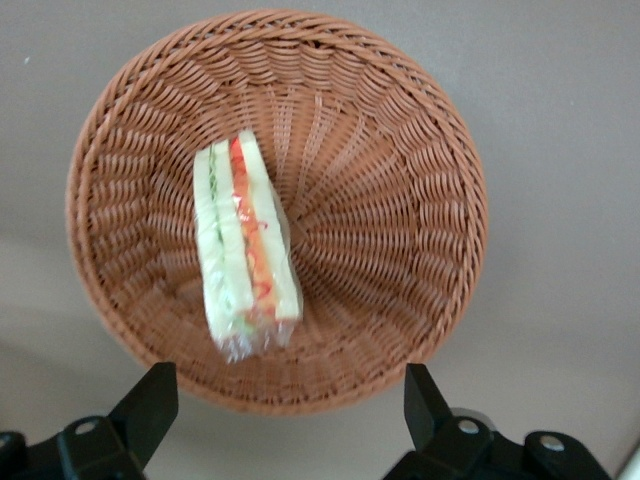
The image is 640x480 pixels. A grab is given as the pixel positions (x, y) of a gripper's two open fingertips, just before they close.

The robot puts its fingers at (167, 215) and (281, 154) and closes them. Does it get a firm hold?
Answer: No

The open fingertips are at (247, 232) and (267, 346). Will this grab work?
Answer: No

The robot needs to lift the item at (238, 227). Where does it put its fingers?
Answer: [[199, 316], [317, 261]]

